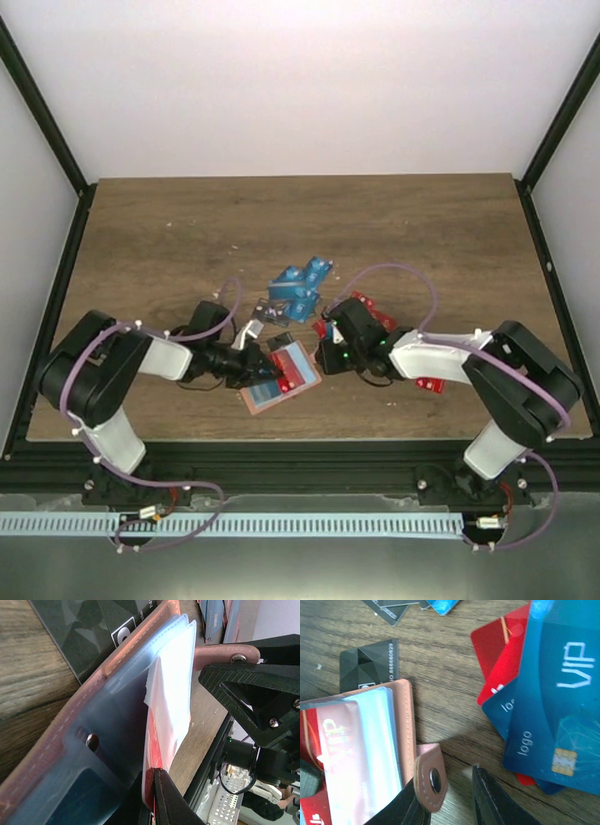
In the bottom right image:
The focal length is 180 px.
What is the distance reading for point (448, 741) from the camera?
0.344ft

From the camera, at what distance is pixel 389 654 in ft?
0.400

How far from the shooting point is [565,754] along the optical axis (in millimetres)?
81

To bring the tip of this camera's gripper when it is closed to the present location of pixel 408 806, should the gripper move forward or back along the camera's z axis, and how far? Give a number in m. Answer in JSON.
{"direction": "back", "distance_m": 0.037}

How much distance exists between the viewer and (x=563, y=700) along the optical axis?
3.24 inches

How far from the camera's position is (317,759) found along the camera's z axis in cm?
11.8

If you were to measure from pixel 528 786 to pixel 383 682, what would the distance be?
10.6 centimetres

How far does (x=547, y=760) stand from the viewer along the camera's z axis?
0.084 m

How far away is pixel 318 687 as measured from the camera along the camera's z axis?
14.8 centimetres

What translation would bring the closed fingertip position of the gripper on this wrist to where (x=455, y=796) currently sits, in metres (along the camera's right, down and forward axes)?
(0.002, 0.013, 0.007)

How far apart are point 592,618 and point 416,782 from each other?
102mm

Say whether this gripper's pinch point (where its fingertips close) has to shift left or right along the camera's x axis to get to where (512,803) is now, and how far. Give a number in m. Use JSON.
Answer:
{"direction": "right", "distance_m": 0.019}

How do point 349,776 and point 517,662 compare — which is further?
point 349,776

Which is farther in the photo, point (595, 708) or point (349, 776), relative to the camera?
point (349, 776)

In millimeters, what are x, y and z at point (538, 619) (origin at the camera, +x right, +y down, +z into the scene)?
(43, -45, 87)

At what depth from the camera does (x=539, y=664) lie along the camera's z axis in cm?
8.7

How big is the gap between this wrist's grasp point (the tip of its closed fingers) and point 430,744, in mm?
24

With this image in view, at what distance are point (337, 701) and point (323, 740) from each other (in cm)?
2.6

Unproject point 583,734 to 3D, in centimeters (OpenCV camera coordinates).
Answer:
(5.9, 1.0, 7.9)

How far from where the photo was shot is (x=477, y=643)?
0.330 ft

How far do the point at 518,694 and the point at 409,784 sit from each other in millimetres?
65

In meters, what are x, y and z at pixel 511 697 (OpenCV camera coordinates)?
(0.031, -0.007, 0.091)

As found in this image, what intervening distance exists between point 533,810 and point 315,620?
20.8 cm

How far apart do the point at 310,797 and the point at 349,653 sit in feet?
0.346
